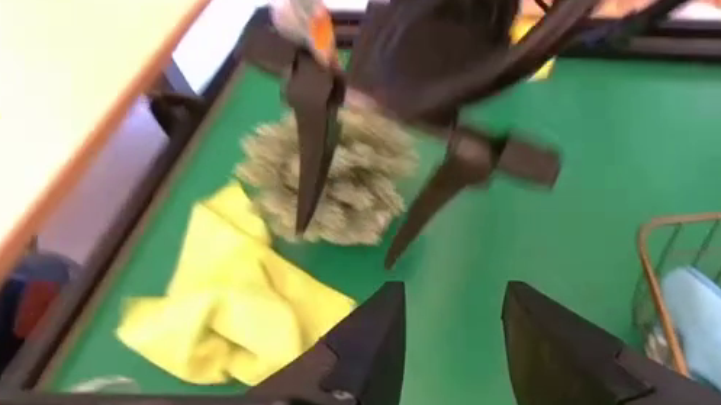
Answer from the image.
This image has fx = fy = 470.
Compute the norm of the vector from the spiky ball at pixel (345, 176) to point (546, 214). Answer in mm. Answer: ~217mm.
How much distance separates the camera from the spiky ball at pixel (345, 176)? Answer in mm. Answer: ~385mm.
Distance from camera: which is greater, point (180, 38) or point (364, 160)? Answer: Point (180, 38).
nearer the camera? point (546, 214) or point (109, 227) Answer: Point (546, 214).
